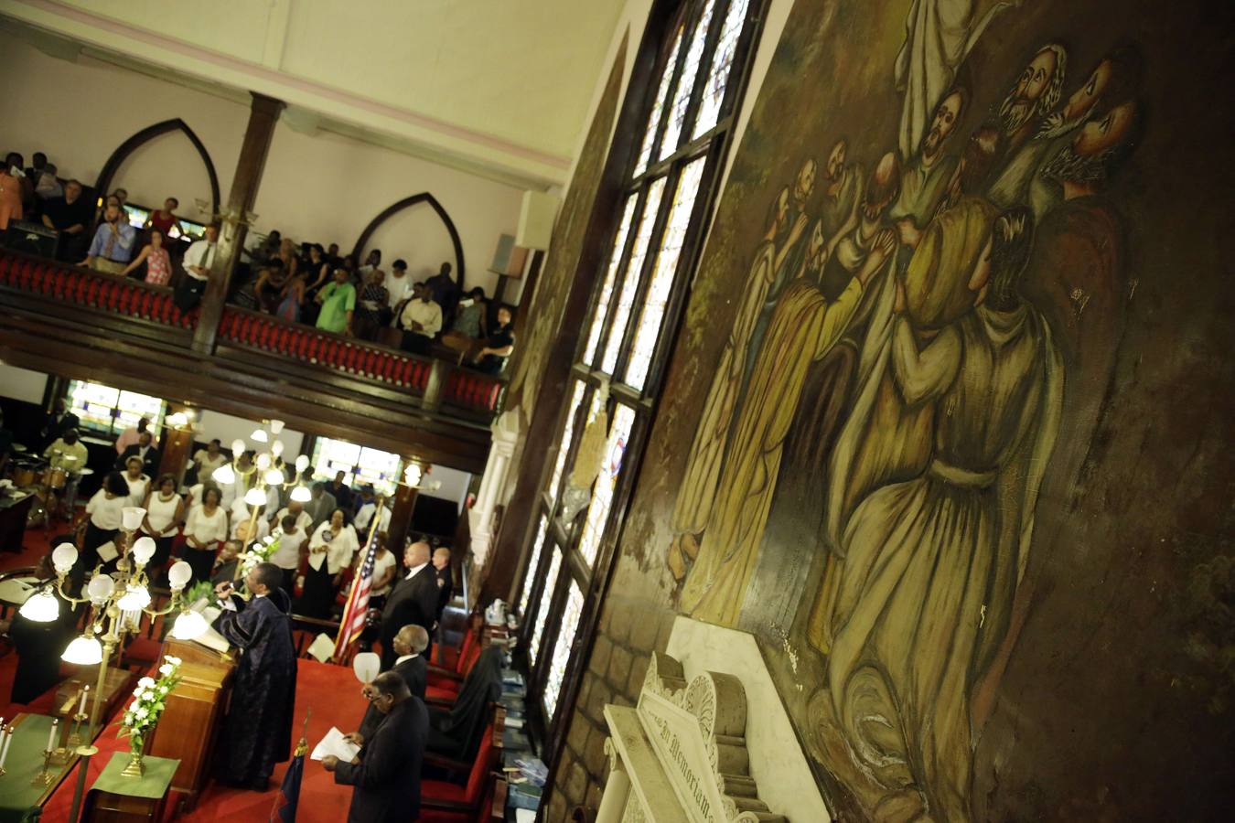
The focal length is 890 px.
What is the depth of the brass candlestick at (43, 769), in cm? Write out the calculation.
Opposite edges: (50, 751), (36, 785)
True span ≈ 22.8 cm
Apparent span = sqrt((50 - 36)^2 + (785 - 751)^2) = 37 px
Distance from the camera = focal length * true span / apparent span = 890 * 22.8 / 37 = 548.4 cm
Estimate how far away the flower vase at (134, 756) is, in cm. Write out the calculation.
Opposite edges: (138, 735), (132, 777)
True span ≈ 26.9 cm
Apparent span = sqrt((138 - 132)^2 + (777 - 735)^2) = 42 px
Distance from the camera = focal length * true span / apparent span = 890 * 26.9 / 42 = 570.0 cm
